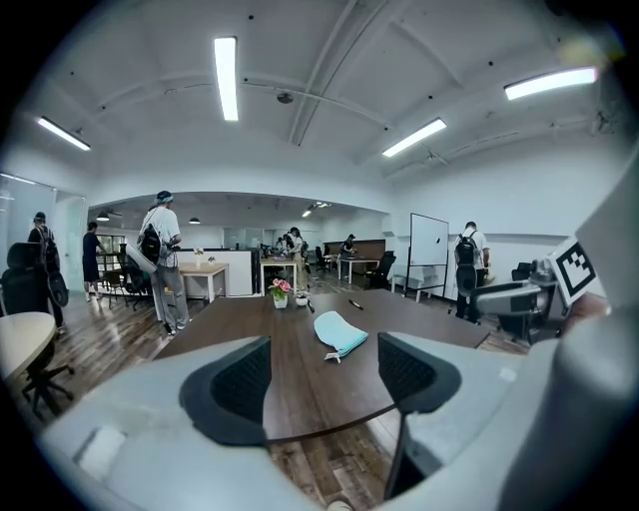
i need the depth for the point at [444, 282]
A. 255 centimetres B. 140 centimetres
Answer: A.
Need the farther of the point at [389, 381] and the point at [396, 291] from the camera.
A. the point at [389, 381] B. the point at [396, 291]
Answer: B.
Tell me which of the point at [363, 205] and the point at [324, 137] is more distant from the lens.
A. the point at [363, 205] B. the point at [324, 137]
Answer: A.
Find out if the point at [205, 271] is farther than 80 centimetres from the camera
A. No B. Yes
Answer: B.
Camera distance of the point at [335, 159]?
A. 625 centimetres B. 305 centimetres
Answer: B.
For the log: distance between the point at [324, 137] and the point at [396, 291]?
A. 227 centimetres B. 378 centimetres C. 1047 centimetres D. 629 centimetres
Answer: B.
